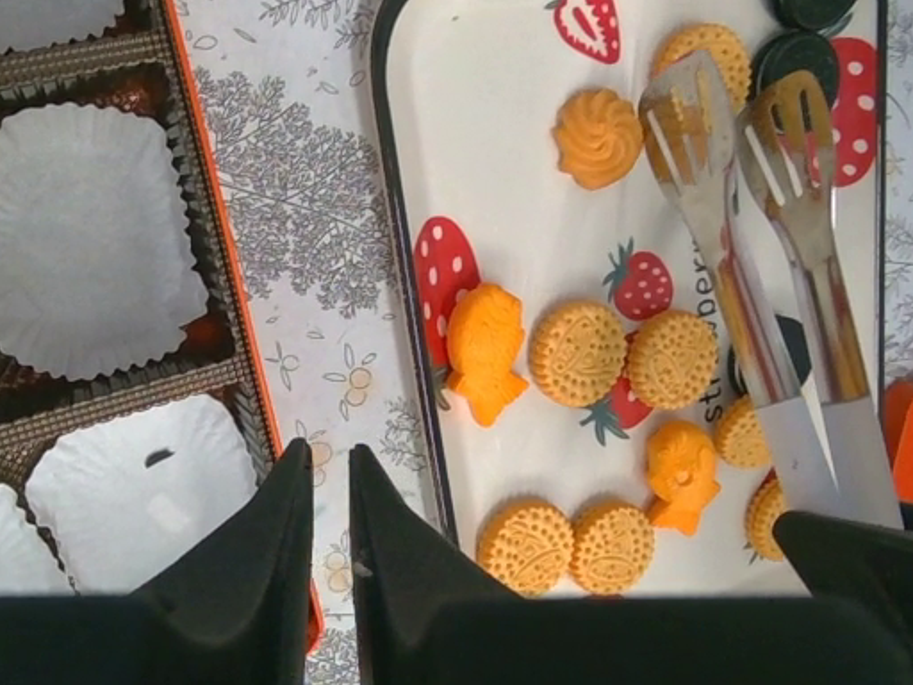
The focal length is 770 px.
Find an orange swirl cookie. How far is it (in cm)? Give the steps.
Position in the image: (600, 134)
Endpoints: (590, 90), (606, 185)
Span in the image = sqrt((606 - 590)^2 + (185 - 90)^2) = 96 px
Real span: about 4.1 cm
Depth = focal length * real span / span in the image = 770 * 4.1 / 96 = 32.9 cm
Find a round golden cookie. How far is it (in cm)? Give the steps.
Position in the image: (578, 332)
Endpoints: (576, 302), (576, 405)
Span in the image = 405 - 302 = 103 px
Real span: about 4.7 cm
Depth = focal length * real span / span in the image = 770 * 4.7 / 103 = 35.1 cm
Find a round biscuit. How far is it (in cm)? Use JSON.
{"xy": [610, 532], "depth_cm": 37.0}
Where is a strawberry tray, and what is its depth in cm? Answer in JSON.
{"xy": [521, 20], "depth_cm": 31.6}
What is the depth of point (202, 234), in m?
0.251
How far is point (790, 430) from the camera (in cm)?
27.2
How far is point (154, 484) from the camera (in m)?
0.304
